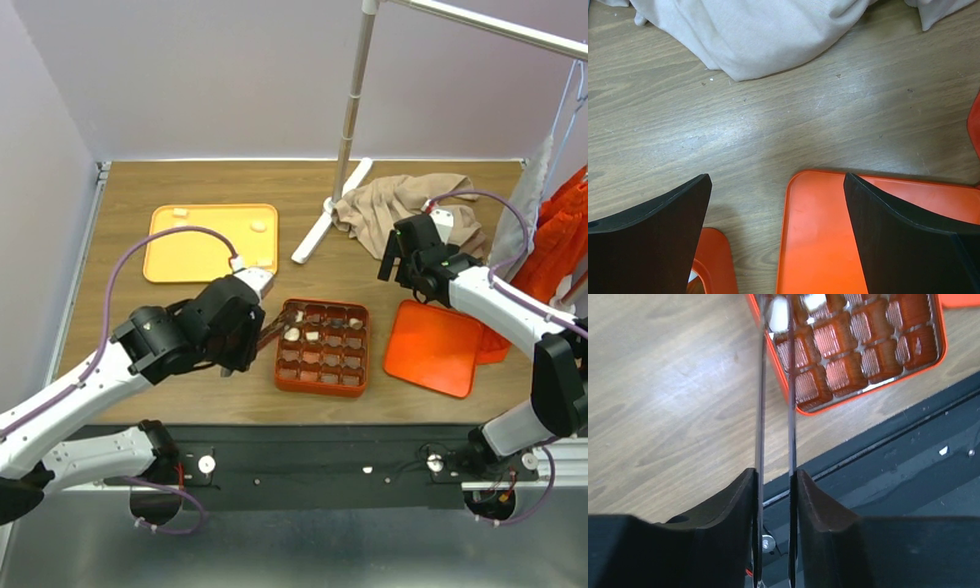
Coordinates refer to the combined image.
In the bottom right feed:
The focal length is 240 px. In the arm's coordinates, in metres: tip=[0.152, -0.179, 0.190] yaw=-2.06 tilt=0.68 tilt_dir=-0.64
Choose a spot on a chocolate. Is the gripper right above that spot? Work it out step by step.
Chocolate: pixel (778, 314)
Spot straight below the gripper: (765, 431)
Offset right in the picture ≈ 0.016 m
Offset up in the picture ≈ 0.136 m
Picture right, in the arm's axes = (cos(yaw), sin(yaw)) = (cos(-2.06), sin(-2.06)) = (-0.470, -0.883)
Picture up, in the arm's axes = (-sin(yaw), cos(yaw)) = (0.883, -0.470)
Move = offset right × picture right + offset up × picture up = 0.016 × (-0.470, -0.883) + 0.136 × (0.883, -0.470) = (0.113, -0.078) m
Target = tip + move = (0.152, -0.179) + (0.113, -0.078) = (0.265, -0.257) m
Distance to move = √(0.113² + (-0.078)²) = 0.137 m
Lined up (within 0.02 m)? 0.137 ≥ 0.02, so no
